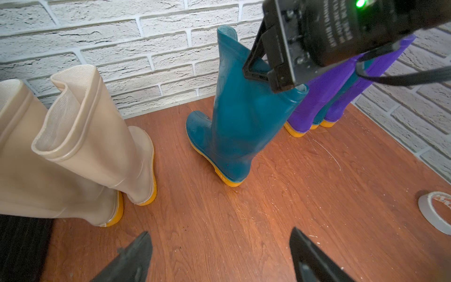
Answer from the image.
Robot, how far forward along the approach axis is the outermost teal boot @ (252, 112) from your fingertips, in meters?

The fingertips would come level with the outermost teal boot @ (252, 112) after a forward move of 0.172 meters.

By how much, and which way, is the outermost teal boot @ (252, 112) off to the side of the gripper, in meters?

In the left-right direction, the outermost teal boot @ (252, 112) is displaced from the claw by 0.047 meters right.

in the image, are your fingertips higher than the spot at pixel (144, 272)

Yes.

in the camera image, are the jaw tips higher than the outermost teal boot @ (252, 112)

No.

